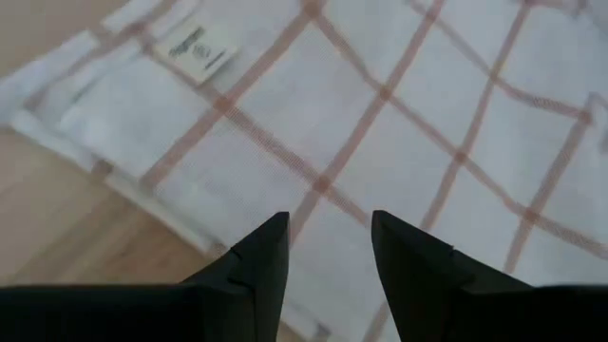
Query: The cloth at pixel (x=412, y=108): still ahead of the fingertips after they advance 16 centimeters in the direction they face? (Y/N)
Result: N
Query: Tell me the sideways distance I'd have to cover to line up with the cloth at pixel (x=412, y=108). Give it in centimetres.
Result: right by 5.3
Query: Determine if the small label at pixel (x=195, y=47) is positioned left of the end effector. (Y/N)
Result: Y
Query: The small label at pixel (x=195, y=47) — how far ahead of the fingertips along the approach axis (centimetres)? Leave out the unit.
Result: 6.6
Query: how far up or down should you move the gripper, in its own frame, to line up on the small label at pixel (x=195, y=47) (centimetres)?
Result: up by 6.2
